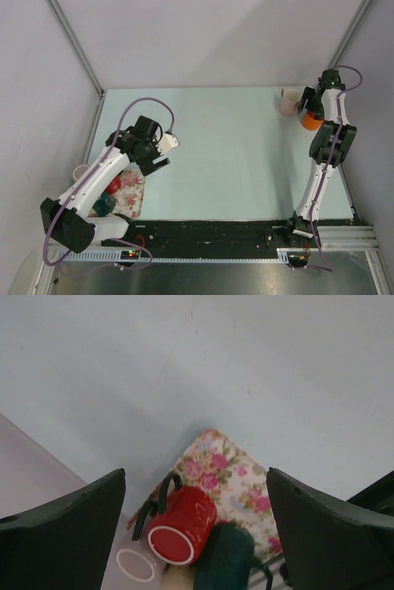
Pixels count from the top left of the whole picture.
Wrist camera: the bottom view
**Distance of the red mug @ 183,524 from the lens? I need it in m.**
about 0.320 meters

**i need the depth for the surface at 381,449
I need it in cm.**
about 28.0 centimeters

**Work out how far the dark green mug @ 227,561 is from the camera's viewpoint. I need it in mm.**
about 332 millimeters

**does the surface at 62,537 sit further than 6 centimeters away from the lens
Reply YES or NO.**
YES

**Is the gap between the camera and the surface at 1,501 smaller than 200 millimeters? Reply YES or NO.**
NO

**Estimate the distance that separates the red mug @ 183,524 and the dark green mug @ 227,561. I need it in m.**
about 0.084 meters

